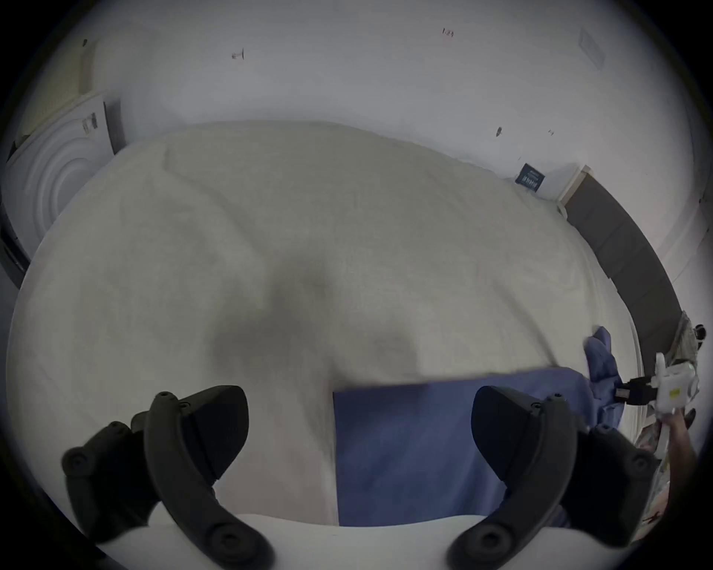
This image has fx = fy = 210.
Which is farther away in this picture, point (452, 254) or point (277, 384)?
point (452, 254)
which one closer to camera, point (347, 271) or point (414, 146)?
point (347, 271)
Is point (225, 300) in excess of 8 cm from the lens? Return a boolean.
true
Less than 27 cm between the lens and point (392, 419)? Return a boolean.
true
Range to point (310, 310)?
18.4 cm
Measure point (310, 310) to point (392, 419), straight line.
11.5 cm
